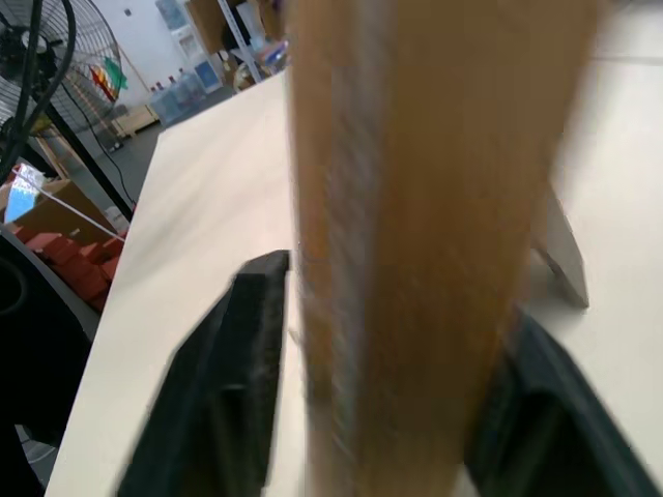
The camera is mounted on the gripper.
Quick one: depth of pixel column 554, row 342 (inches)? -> 3 in.
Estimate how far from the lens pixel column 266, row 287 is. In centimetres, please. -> 8 cm.
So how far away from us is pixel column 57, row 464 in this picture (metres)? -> 0.18 m.
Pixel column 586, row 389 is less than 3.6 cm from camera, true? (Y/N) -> N.
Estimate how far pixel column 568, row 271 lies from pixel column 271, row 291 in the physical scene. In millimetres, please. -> 102 mm.
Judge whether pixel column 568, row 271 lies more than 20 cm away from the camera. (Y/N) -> N.
